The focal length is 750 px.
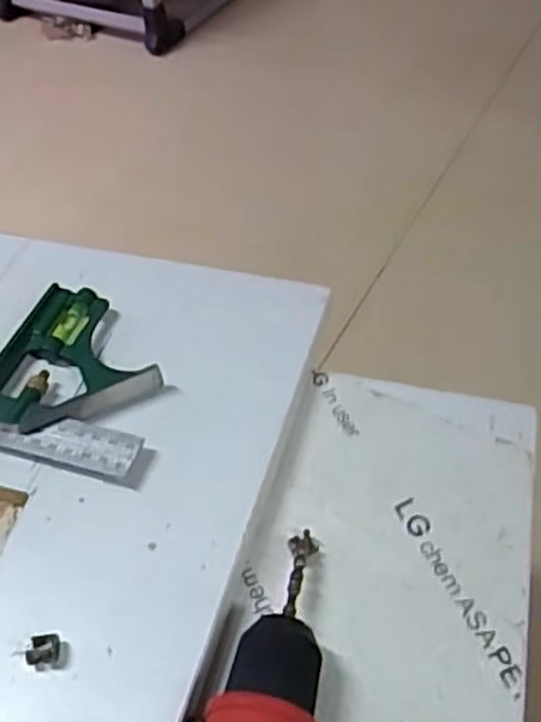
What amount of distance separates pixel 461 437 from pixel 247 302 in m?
0.150

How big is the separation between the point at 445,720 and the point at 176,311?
0.264 metres

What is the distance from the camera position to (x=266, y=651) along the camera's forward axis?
32.4 cm

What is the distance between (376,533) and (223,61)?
3.318 feet

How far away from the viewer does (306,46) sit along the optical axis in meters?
1.158

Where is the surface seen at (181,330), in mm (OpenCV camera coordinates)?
(-54, -19, 460)

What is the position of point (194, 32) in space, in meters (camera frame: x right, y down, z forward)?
(-0.122, -0.528, 1.172)

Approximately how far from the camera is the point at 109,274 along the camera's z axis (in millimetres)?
484

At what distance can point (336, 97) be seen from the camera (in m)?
1.155

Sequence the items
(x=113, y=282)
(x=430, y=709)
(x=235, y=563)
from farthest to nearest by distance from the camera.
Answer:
(x=113, y=282) → (x=235, y=563) → (x=430, y=709)

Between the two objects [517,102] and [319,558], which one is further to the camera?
[517,102]

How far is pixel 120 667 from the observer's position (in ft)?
1.113

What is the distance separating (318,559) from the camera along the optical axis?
1.249ft

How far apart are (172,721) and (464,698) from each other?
12.5cm

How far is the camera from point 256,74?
121.2cm

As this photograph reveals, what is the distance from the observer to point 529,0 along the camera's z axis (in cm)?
127.0

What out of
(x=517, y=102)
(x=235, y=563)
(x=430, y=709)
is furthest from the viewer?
(x=517, y=102)

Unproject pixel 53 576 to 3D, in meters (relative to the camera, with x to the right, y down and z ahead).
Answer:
(-0.102, 0.101, 0.368)

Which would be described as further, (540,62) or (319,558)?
(540,62)

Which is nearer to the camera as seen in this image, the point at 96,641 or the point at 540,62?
the point at 96,641

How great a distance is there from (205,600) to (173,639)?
22 millimetres

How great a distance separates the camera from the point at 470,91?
1.146 metres

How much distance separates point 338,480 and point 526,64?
97.4 centimetres
